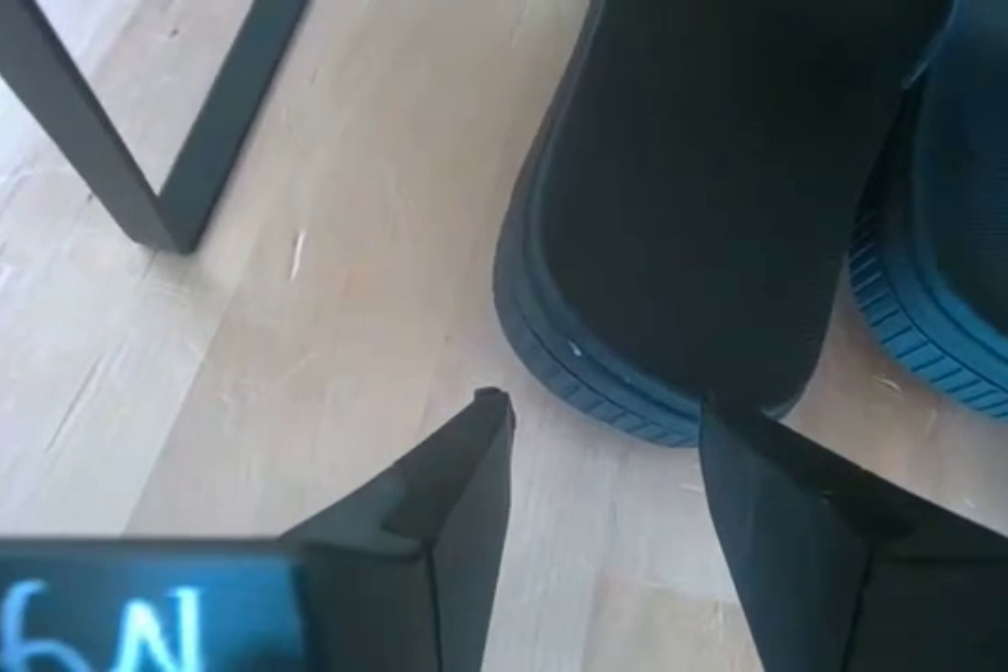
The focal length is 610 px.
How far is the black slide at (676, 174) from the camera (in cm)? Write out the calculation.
Actual size ≈ 7.9 cm
Edges: (543, 123), (848, 240)
Size in the image = √((848 − 543)² + (240 − 123)²) = 327 px
Depth = focal length × actual size ÷ size in the image = 610 × 7.9 ÷ 327 = 14.7 cm
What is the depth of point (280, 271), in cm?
13.7
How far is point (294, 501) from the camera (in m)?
0.123
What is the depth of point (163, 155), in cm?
13.8
